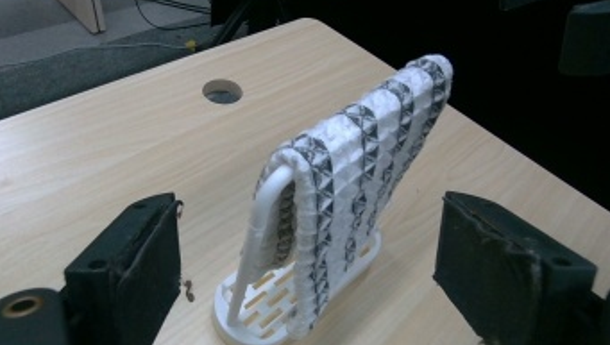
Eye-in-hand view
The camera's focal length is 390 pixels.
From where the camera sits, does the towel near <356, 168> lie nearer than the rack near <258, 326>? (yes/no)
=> yes
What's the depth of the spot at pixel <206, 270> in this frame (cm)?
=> 32.3 cm
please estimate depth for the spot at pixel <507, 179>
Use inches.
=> 18.9 in
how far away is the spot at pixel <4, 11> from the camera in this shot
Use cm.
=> 153.0 cm
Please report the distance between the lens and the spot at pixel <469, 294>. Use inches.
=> 3.3 in
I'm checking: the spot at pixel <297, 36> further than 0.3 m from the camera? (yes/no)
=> yes
